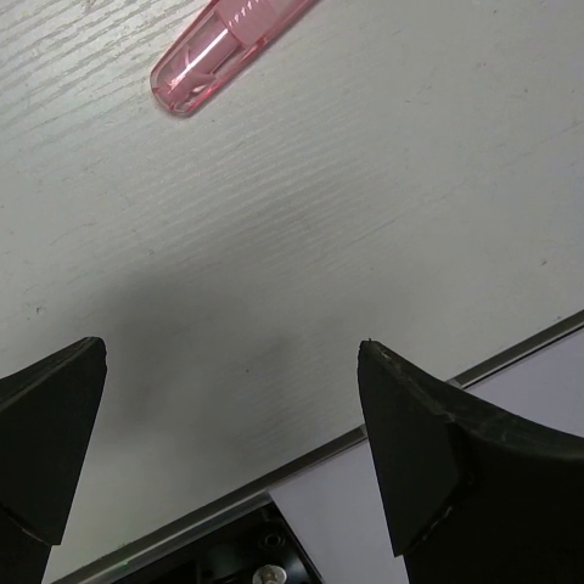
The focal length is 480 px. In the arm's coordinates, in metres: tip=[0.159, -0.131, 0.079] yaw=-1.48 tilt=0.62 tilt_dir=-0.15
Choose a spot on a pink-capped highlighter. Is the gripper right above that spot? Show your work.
Pink-capped highlighter: pixel (232, 31)
Spot straight below the gripper: (209, 290)
Gap right in the image ≈ 0.009 m
Gap up in the image ≈ 0.103 m
Image right, in the arm's axes = (cos(yaw), sin(yaw)) = (cos(-1.48), sin(-1.48)) = (0.091, -0.996)
Image up, in the arm's axes = (-sin(yaw), cos(yaw)) = (0.996, 0.091)
Move = gap right × image right + gap up × image up = 0.009 × (0.091, -0.996) + 0.103 × (0.996, 0.091) = (0.103, 0.000) m
Goal = tip + move = (0.159, -0.131) + (0.103, 0.000) = (0.262, -0.131) m
Distance to move = √(0.103² + 0.000²) = 0.103 m
Lined up (within 0.02 m)? 0.103 ≥ 0.02, so no
